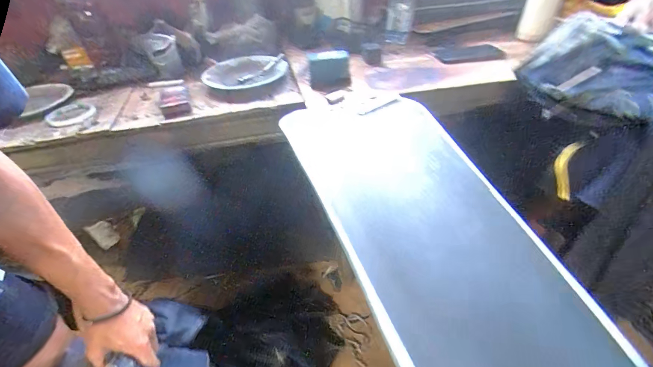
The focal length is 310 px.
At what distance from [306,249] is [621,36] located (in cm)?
109.2

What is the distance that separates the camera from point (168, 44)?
756mm

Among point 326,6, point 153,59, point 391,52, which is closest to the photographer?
point 153,59

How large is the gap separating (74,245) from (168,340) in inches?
9.94

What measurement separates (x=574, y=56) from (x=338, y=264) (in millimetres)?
965

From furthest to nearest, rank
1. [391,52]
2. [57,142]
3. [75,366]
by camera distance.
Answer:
[391,52] → [57,142] → [75,366]

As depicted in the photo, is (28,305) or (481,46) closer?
(28,305)

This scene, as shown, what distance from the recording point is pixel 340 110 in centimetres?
61.2

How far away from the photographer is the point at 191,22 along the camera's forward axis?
2.889 feet

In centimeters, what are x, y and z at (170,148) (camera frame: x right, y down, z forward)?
(-34.9, -7.9, 69.3)

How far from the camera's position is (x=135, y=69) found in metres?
0.743

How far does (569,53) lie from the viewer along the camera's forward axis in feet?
1.873

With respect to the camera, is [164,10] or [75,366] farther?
[164,10]

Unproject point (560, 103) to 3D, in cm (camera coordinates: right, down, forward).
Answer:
(42.8, -14.7, 56.8)

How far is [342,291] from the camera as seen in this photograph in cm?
119.1

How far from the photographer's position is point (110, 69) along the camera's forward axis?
726 mm

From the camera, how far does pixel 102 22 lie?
0.801 m

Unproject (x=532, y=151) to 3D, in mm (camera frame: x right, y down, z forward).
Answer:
(460, -71, 694)

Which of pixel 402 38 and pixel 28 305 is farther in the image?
pixel 402 38

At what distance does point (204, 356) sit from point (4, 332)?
290mm

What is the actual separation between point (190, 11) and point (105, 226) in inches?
38.88

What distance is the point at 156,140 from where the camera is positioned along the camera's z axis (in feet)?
2.216

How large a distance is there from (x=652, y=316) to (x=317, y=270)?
3.732 ft
